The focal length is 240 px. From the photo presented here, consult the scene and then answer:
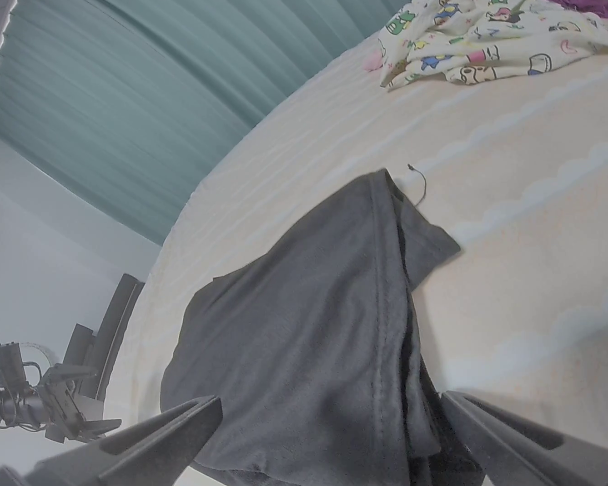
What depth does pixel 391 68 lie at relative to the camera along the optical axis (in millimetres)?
284

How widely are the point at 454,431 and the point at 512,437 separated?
30 mm

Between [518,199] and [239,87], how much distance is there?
1.69 meters

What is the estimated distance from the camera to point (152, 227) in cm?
226.7

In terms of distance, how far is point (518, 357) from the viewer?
0.07m

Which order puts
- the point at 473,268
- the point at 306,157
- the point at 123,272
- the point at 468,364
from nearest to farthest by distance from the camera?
the point at 468,364, the point at 473,268, the point at 306,157, the point at 123,272

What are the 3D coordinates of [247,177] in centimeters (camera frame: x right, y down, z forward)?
(-14.0, -16.3, 57.9)

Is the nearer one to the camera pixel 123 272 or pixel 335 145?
pixel 335 145

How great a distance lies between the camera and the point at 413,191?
0.17 meters

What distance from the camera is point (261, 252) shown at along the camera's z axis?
28.8 cm

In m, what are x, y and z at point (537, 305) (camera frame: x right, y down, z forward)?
(0.105, 0.024, 0.074)

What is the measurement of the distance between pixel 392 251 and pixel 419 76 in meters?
0.29

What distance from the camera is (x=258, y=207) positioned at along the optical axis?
1.267 ft

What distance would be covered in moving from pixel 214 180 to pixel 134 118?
1.16 meters

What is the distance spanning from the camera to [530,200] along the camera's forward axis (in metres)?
0.10

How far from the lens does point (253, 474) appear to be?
0.300ft

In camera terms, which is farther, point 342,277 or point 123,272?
point 123,272

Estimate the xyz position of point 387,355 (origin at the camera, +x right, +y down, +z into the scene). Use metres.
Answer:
(0.039, 0.052, 0.098)

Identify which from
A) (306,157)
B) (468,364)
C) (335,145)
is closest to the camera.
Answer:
(468,364)

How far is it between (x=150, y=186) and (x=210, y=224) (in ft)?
5.99

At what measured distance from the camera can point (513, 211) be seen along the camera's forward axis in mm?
106

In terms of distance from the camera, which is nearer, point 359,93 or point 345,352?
point 345,352

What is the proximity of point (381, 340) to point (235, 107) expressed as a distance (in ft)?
5.74
